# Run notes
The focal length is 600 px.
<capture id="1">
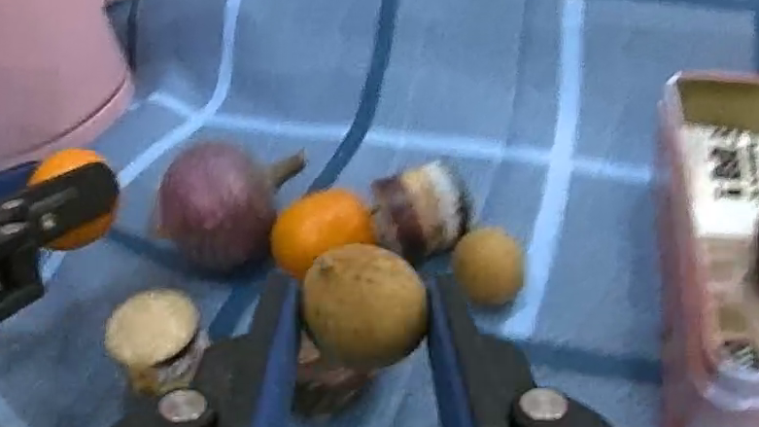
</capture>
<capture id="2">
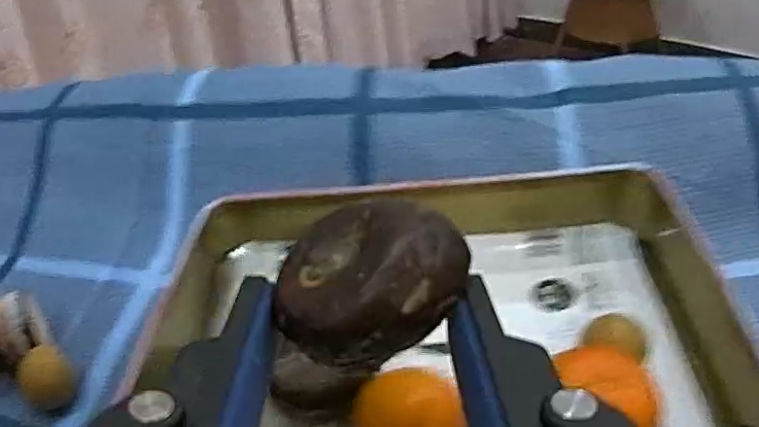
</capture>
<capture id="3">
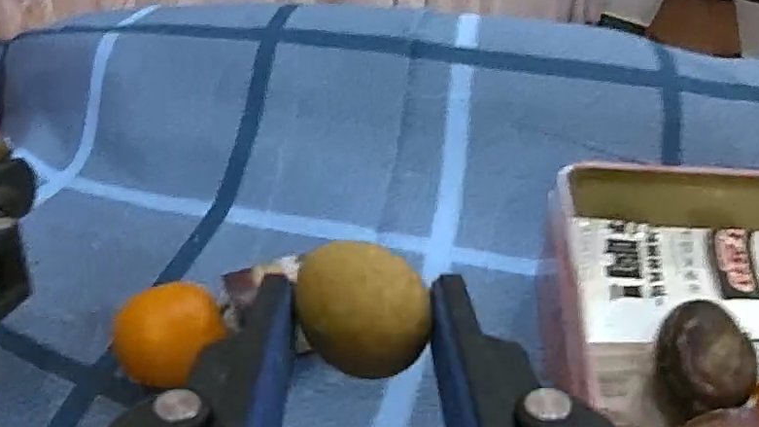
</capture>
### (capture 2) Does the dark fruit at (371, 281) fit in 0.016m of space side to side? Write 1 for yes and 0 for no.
0

